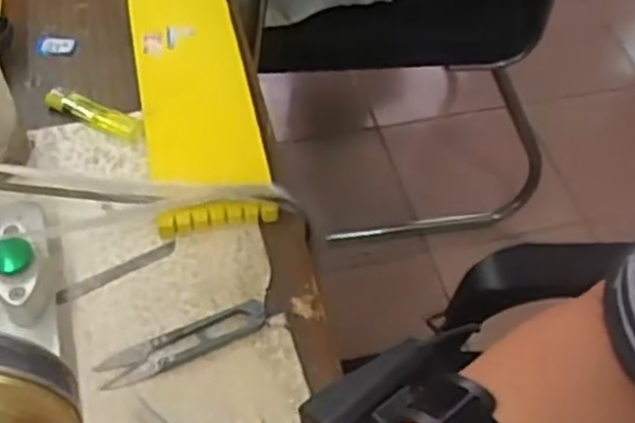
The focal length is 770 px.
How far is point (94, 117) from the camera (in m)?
0.567
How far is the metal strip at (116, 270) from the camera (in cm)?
49.2
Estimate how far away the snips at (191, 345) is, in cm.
46.2
